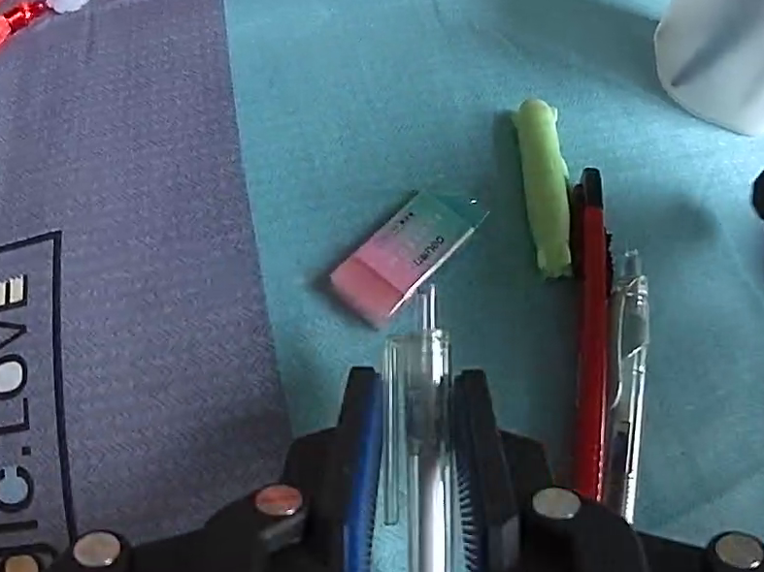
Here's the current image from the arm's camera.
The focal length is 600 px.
Query: If a tape measure were stretched from the green pen located at (544,185) to the pink-green eraser, which way would it unroll in the image, right or left?
Result: left
Query: Answer true or false: the green pen located at (544,185) is to the left of the pink-green eraser.
Result: false
Query: Rotate the picture 90 degrees clockwise: which edge, bottom or top, is the red-black pen located at (588,321) now closer to?
Result: bottom
Query: Moving the red-black pen located at (588,321) which way, right or left, would make it more off-centre in the picture?
Result: right
